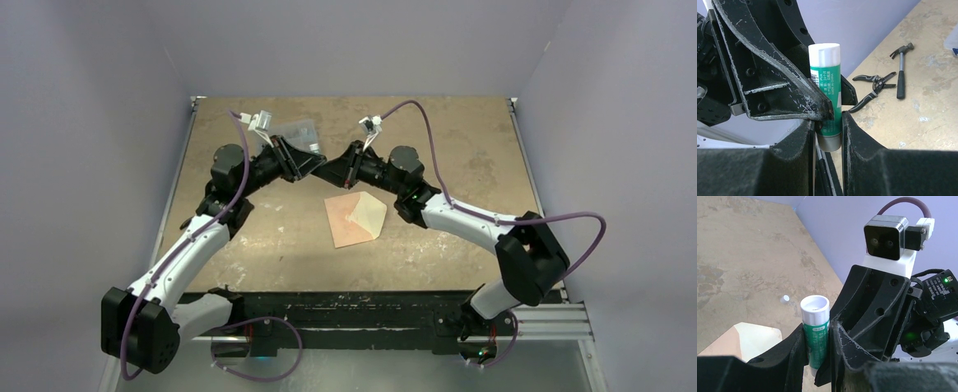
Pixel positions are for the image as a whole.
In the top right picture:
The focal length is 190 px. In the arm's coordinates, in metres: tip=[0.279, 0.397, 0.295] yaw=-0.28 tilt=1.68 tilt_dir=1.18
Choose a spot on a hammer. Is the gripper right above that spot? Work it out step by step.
Hammer: pixel (902, 75)
Going straight down, the gripper lands at: (828, 128)
Gap right in the image ≈ 0.033 m
Gap up in the image ≈ 0.303 m
Image right, in the arm's axes = (cos(yaw), sin(yaw)) = (cos(-0.28), sin(-0.28)) = (0.961, -0.276)
Image up, in the arm's axes = (-sin(yaw), cos(yaw)) = (0.276, 0.961)
Move = gap right * image right + gap up * image up = 0.033 * (0.961, -0.276) + 0.303 * (0.276, 0.961) = (0.115, 0.282) m
New position = tip + move = (0.279, 0.397) + (0.115, 0.282) = (0.394, 0.679) m
Distance to move = sqrt(0.115^2 + 0.282^2) = 0.305 m
Lined up (within 0.02 m)? 0.305 >= 0.02, so no
